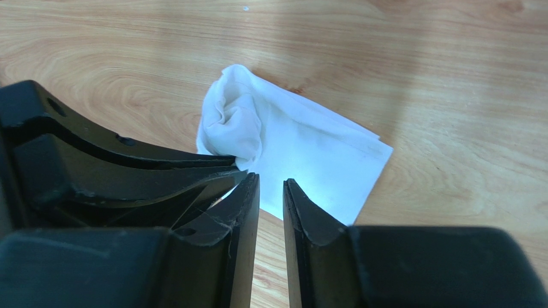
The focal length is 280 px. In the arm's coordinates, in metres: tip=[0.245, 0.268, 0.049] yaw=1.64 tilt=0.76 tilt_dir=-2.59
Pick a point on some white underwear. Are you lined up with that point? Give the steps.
White underwear: at (309, 151)
Where the gripper would land if it went straight down: (293, 167)
Offset right in the image ~ 0.011 m
Offset up in the image ~ 0.012 m
Image right, in the arm's axes = (cos(yaw), sin(yaw)) = (cos(1.64), sin(1.64)) = (-0.069, 0.998)
Image up, in the arm's axes = (-sin(yaw), cos(yaw)) = (-0.998, -0.069)
Move = offset right * image right + offset up * image up = 0.011 * (-0.069, 0.998) + 0.012 * (-0.998, -0.069) = (-0.013, 0.010) m
Target = tip + move = (0.245, 0.268) + (-0.013, 0.010) = (0.232, 0.278) m
Distance to move = sqrt((-0.013)**2 + 0.010**2) = 0.016 m
Lined up (within 0.02 m)? 0.016 < 0.02, so yes
